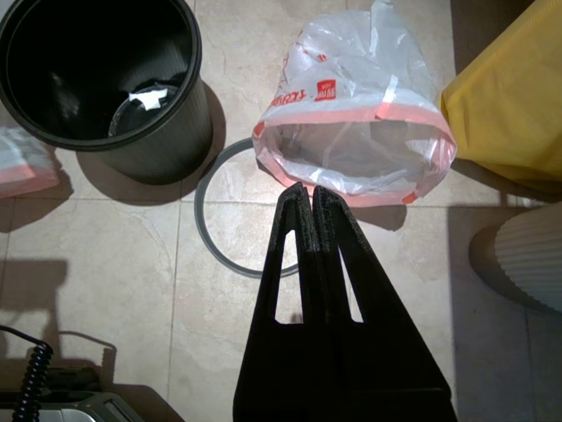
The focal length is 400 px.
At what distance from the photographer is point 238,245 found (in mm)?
707

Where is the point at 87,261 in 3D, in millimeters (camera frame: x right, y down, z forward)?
(-340, 90, 704)

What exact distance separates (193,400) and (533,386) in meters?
0.564

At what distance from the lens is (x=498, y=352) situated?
66.9 cm

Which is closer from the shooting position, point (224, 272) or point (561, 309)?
point (561, 309)

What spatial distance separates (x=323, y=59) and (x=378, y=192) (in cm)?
21.9

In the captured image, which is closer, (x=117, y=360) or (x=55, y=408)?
(x=55, y=408)

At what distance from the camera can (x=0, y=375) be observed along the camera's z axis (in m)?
0.668

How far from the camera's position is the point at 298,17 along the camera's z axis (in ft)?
2.603

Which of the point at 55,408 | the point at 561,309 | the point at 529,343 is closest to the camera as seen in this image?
the point at 55,408

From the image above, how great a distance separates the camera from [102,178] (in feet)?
2.404

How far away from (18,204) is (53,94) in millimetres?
254

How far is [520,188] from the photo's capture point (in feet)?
2.372

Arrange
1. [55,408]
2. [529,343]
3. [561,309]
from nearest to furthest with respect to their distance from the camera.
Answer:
[55,408], [561,309], [529,343]

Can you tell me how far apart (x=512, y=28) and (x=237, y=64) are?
0.464m

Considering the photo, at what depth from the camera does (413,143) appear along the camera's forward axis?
1.589ft

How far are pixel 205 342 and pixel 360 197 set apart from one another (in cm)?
35.3

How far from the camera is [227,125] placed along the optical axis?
75.2 centimetres

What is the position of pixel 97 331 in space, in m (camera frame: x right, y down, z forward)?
(-0.314, 0.205, 0.680)

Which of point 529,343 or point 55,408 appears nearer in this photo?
point 55,408

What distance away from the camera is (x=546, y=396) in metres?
0.656

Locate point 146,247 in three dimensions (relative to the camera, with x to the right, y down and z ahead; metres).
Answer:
(-0.238, 0.065, 0.708)

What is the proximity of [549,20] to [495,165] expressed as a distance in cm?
27.1
